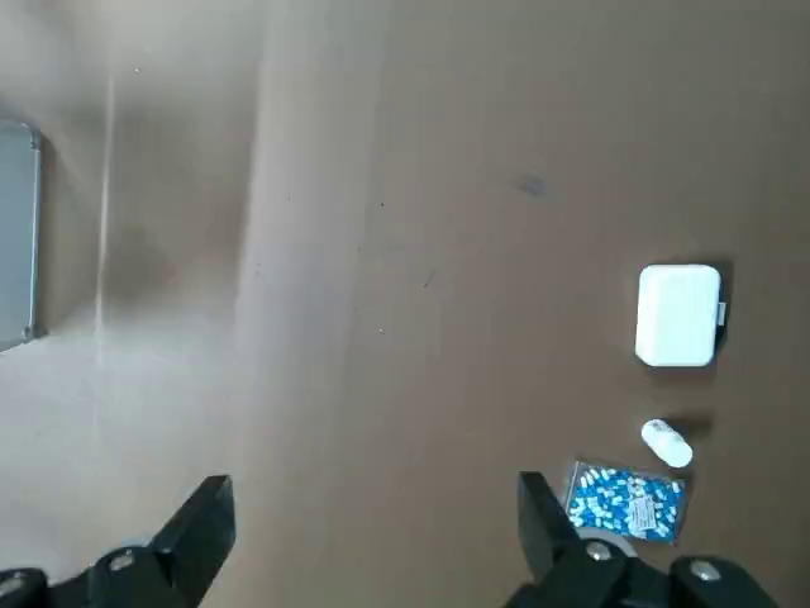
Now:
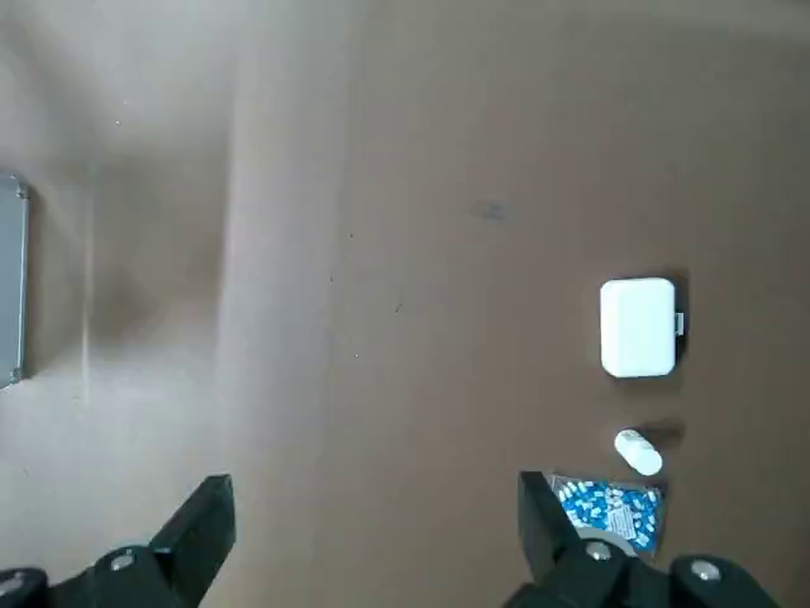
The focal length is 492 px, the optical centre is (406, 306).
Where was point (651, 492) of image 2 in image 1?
[675, 482]
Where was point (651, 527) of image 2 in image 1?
[671, 518]
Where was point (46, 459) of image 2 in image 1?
[57, 421]
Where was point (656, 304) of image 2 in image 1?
[698, 293]
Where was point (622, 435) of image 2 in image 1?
[649, 425]
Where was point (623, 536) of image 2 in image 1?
[640, 527]
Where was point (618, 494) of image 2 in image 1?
[640, 483]
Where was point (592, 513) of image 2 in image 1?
[614, 501]
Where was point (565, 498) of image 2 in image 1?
[586, 485]
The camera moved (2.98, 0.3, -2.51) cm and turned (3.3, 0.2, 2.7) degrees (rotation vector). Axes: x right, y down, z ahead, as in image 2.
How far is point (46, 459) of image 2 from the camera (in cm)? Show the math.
In image 1: (57, 421)
Lens distortion: small
With the camera's turn undone = (57, 421) rotated by (-3.3, -0.2, -2.7) degrees = (55, 468)
Disparity in x = 55 − 46 = 9 px, too small to triangulate
Estimated depth ≈ 61.5 cm
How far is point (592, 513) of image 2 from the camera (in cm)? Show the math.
In image 1: (614, 501)
Lens distortion: small
With the camera's turn undone = (614, 501) rotated by (-3.3, -0.2, -2.7) degrees = (627, 524)
Disparity in x = 627 − 592 = 35 px
Pixels from centre = 627 − 406 = 221 px
Depth = (focal length × move right − pixels from centre × move ahead) / disparity = (492 × 2.98 − 221 × (-2.51)) / 35 = (1466.16 − (-554.71)) / 35 = 2020.87 / 35 = 57.7 cm
